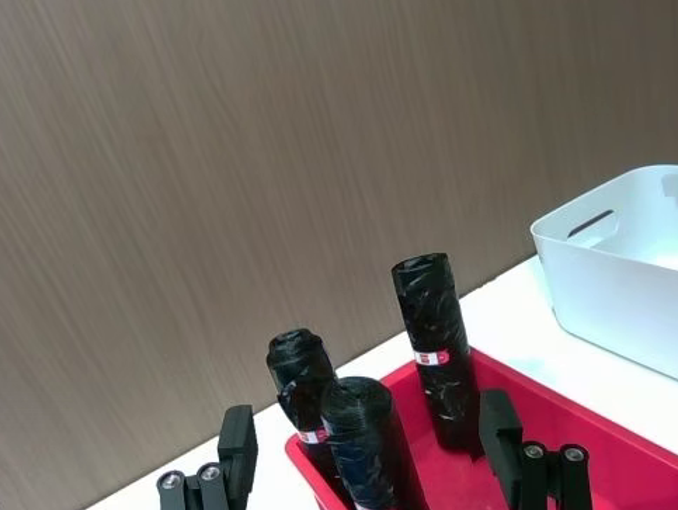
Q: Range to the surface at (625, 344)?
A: 50.6 centimeters
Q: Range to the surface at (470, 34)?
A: 62.9 centimeters
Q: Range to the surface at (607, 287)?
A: 48.8 centimeters
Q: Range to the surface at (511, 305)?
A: 65.5 centimeters
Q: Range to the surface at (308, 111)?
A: 56.2 centimeters
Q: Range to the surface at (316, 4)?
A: 54.1 centimeters
